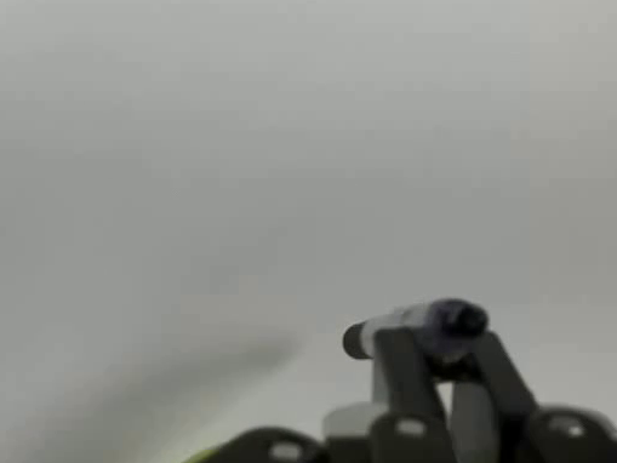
Q1. The point at (565, 238) vs the point at (417, 347): is the first one nearer the camera?
A1. no

Q2. The point at (186, 450) vs the point at (484, 461): is the first one nearer the camera?
A2. no

Q3. The point at (131, 229) vs the point at (275, 422): is the first one nearer the camera?
A3. yes

Q4. How far off is the point at (527, 10) from whoever took this picture? Roughly is fine.
A4. 0.40 metres

Q5. Not the pixel distance, the real one: how far is the point at (484, 461) from the point at (131, 229)? Roughly is fine.
A5. 0.15 metres

